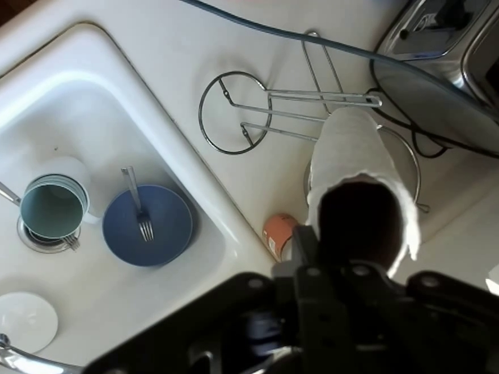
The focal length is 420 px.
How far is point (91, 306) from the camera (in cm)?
88.5
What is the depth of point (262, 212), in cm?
73.3
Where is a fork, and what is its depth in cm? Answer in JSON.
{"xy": [143, 219], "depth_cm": 82.4}
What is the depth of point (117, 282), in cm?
89.3
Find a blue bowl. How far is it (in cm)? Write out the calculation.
Location: (169, 211)
Edge pixels: (102, 225), (193, 225)
Apparent span = 193 - 102 = 91 px
Real span ≈ 17.1 cm
Depth = focal length * real span / apparent span = 420 * 17.1 / 91 = 78.9 cm
